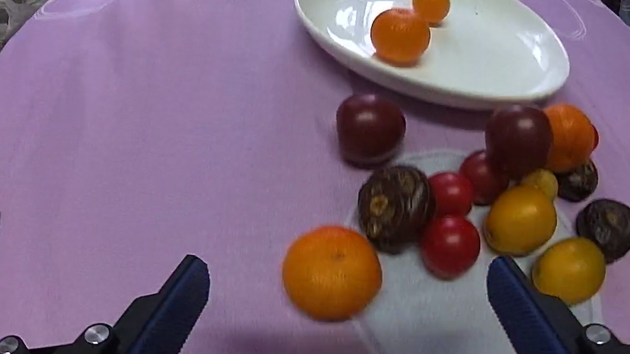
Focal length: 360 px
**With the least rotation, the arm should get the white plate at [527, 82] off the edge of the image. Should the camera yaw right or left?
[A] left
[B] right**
[A]

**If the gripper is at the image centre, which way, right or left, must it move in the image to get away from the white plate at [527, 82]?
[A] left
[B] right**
[A]

